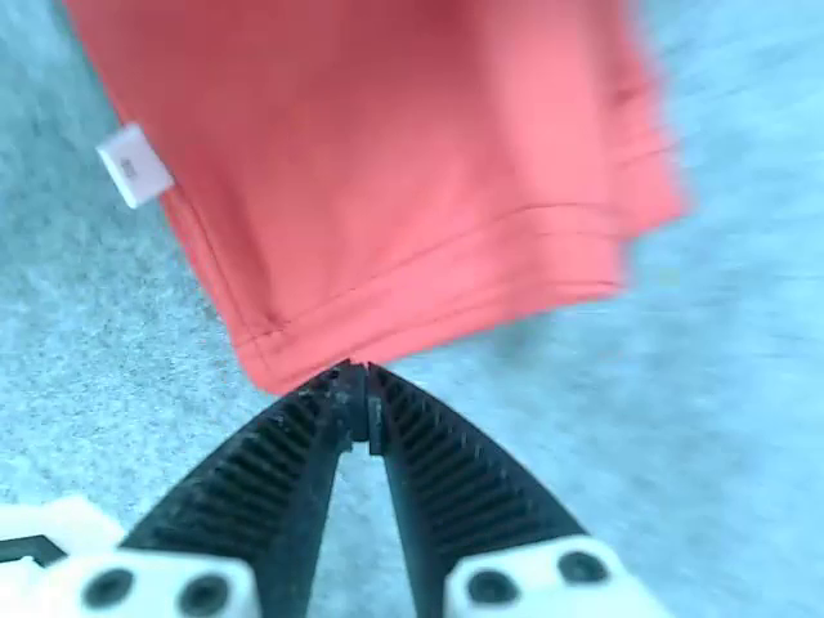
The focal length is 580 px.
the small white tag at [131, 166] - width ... 0.015 m
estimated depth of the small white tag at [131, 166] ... 0.176 m
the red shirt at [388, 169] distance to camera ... 0.184 m
